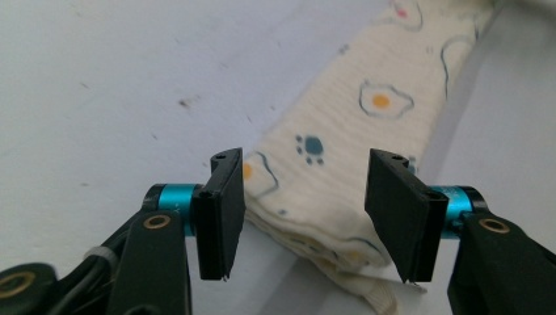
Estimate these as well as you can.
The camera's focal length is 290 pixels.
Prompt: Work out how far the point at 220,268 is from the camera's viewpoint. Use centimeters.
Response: 7.5cm

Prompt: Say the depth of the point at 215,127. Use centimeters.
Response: 15.9cm

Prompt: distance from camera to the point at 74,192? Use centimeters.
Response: 12.9cm

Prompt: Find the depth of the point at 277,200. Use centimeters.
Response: 11.2cm

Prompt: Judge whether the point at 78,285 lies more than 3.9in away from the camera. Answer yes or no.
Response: No

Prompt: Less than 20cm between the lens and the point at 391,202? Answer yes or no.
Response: Yes

